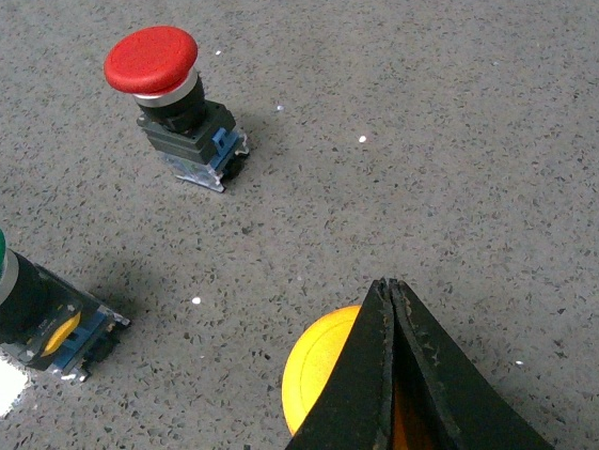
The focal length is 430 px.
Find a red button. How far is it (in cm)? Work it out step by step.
Position in the image: (152, 60)
Opposite edges: (103, 68), (196, 53)
Size in the image = √((196 − 103)² + (68 − 53)²) = 94 px
Actual size ≈ 3.8 cm
Depth = focal length × actual size ÷ size in the image = 430 × 3.8 ÷ 94 = 17.4 cm
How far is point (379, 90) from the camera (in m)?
0.26
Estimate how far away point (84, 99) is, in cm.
27.7
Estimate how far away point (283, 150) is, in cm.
23.8
